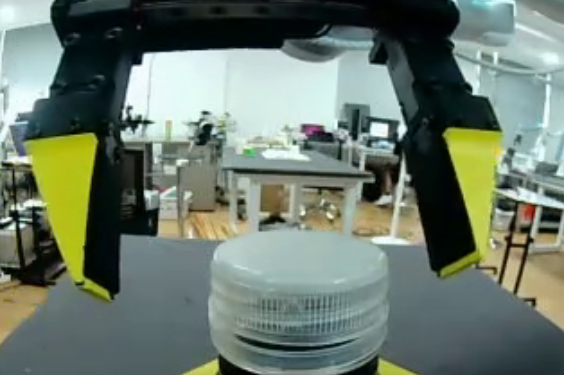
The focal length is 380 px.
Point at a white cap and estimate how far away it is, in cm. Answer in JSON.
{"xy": [299, 296], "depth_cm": 6.9}
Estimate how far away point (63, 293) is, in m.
0.431
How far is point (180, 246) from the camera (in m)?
0.655
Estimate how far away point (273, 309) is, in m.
0.070
